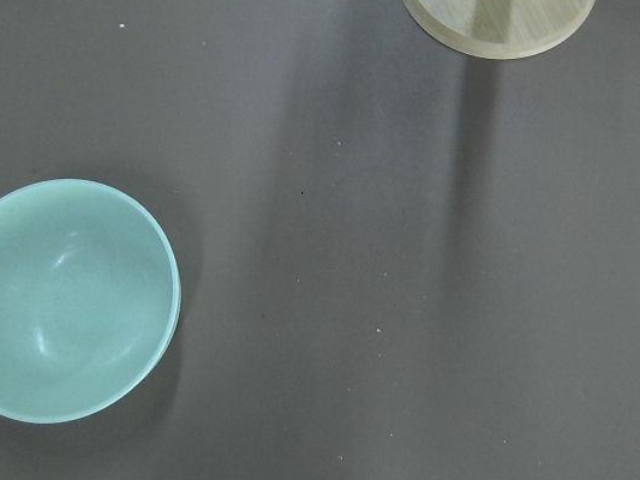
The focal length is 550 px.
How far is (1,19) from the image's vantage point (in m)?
0.418

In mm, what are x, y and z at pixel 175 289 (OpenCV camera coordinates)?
(-80, 28, 312)

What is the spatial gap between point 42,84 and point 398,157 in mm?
258

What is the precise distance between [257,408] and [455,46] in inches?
11.24

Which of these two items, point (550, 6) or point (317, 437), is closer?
point (317, 437)

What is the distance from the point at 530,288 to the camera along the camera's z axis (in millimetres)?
360

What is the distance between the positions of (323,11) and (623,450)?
0.360 m

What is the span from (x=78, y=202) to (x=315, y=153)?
0.154 meters

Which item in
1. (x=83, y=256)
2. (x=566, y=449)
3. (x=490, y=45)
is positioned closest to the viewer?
(x=566, y=449)

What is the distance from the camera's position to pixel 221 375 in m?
0.354

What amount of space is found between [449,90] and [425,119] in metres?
0.028

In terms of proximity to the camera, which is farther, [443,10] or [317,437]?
[443,10]

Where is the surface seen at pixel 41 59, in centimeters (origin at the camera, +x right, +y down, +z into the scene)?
(-20.1, -13.0, 41.0)

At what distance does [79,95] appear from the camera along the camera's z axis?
40.2cm

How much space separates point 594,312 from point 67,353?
33.8 cm

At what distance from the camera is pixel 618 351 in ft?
1.143

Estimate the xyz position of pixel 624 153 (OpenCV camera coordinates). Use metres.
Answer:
(0.211, -0.060, 0.378)

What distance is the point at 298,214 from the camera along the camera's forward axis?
1.236 feet

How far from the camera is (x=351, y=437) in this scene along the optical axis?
343 millimetres

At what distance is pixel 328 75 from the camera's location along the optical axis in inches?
15.73

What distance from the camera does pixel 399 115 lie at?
15.38 inches

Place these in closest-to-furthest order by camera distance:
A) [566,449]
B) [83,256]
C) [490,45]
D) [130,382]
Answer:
[130,382] < [566,449] < [83,256] < [490,45]

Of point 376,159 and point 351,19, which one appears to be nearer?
point 376,159
